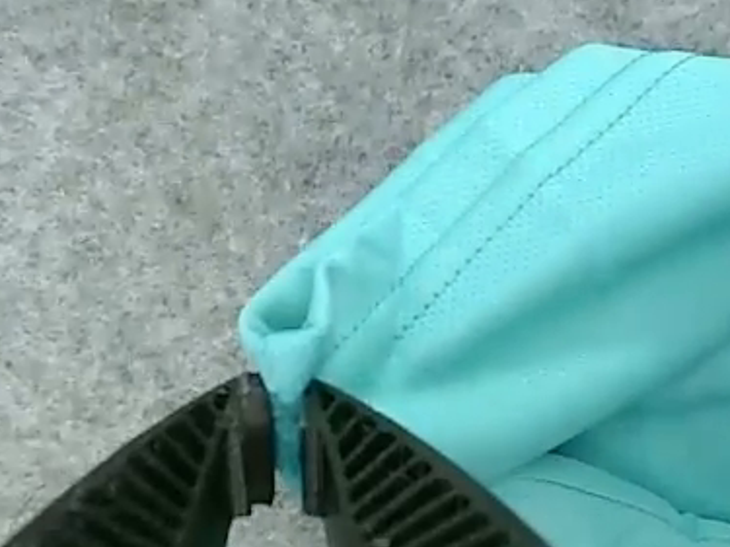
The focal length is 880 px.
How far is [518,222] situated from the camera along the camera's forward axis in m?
0.148

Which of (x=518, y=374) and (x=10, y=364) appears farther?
(x=10, y=364)

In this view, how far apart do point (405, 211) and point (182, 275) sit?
56mm

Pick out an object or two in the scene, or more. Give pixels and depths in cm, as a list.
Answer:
- teal shirt (658, 244): 14.8 cm

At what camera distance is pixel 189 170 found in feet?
0.586

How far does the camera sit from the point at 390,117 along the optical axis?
0.175 m

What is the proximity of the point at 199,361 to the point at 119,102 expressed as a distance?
0.056 metres

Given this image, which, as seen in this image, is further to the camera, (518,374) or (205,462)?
(518,374)

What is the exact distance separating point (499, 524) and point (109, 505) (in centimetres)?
4.3

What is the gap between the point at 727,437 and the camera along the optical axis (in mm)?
166

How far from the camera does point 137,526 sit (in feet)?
0.320

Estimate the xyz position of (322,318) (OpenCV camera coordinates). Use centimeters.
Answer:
(-0.7, 0.7, 14.8)

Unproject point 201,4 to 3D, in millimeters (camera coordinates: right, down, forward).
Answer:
(-32, -53, 172)

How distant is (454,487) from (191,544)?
3.0cm

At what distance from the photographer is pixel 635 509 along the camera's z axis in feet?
0.550

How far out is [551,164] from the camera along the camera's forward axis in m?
0.148

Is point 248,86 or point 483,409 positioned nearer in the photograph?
point 483,409

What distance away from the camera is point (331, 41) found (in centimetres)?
17.2
